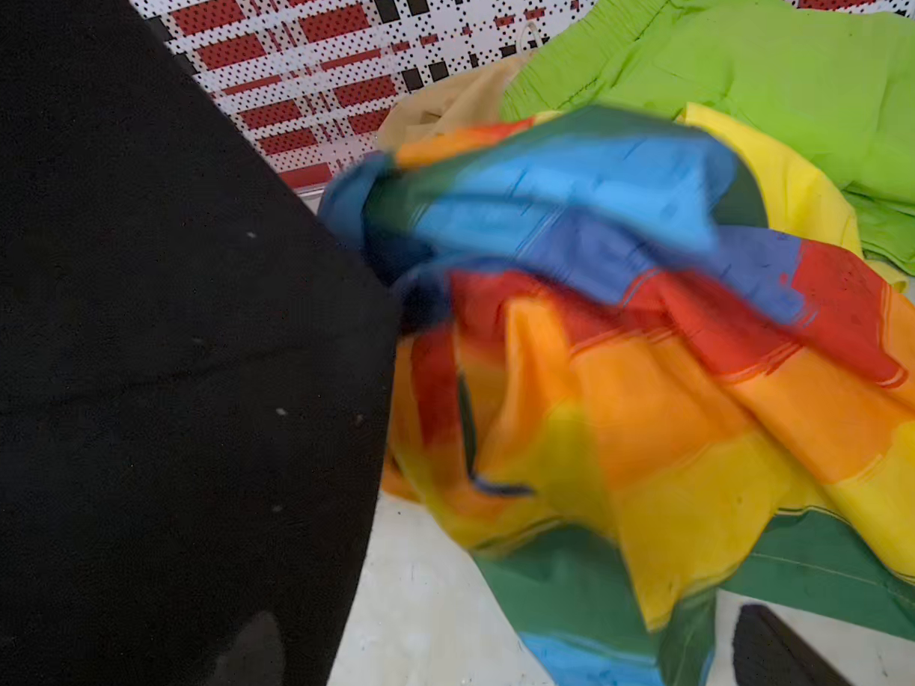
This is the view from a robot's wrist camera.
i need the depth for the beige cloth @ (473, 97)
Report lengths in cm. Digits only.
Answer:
49.7
